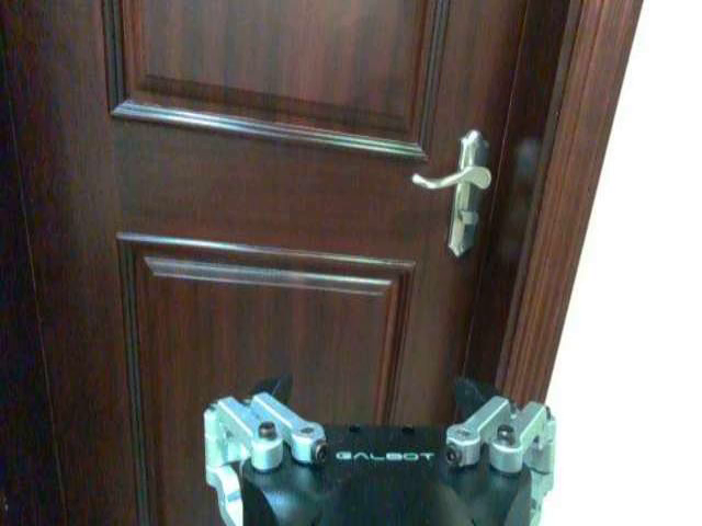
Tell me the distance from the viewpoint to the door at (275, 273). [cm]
55.1 centimeters

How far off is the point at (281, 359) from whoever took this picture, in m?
0.587 meters

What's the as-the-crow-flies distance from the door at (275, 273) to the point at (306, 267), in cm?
4.8 centimeters

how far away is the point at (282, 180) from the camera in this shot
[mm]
520 millimeters

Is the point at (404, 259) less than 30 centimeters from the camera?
no

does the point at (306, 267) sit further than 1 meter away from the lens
no

